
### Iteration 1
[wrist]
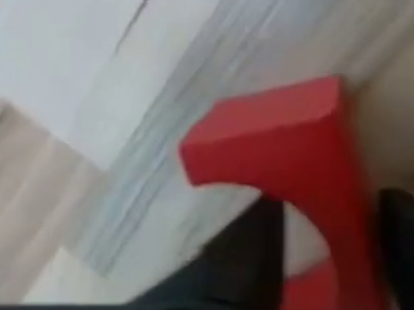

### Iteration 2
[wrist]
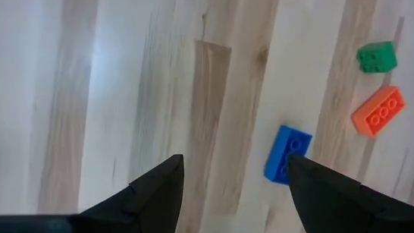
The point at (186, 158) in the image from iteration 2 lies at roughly 26.3 cm from the camera.
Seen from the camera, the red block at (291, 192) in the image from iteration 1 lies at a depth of 8.8 cm.
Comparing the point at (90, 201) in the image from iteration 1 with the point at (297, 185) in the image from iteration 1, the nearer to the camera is the point at (297, 185) in the image from iteration 1.
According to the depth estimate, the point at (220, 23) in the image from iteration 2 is 24.9 cm from the camera.
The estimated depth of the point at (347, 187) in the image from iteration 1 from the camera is 8.5 cm.
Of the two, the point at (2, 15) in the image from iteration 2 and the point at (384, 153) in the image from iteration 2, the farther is the point at (384, 153) in the image from iteration 2.
